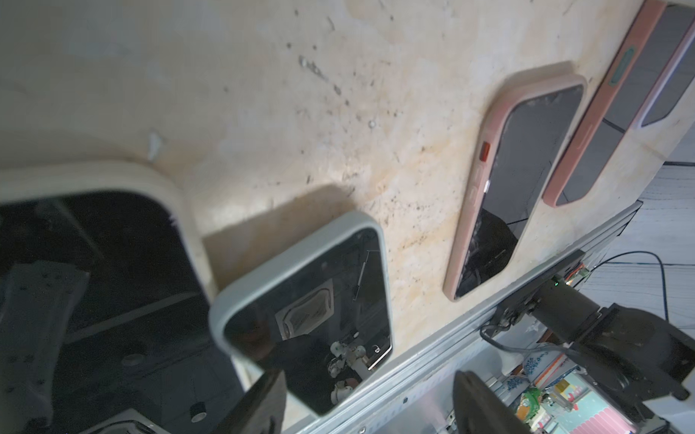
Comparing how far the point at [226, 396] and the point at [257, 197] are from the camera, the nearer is the point at [257, 197].
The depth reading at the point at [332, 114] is 8.7 cm.
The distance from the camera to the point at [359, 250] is 10.8 cm.
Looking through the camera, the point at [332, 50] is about 7.8 cm away.
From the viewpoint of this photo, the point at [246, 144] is 7.9 cm away.
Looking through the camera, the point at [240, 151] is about 7.9 cm away.
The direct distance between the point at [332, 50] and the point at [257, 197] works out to 4.9 cm.
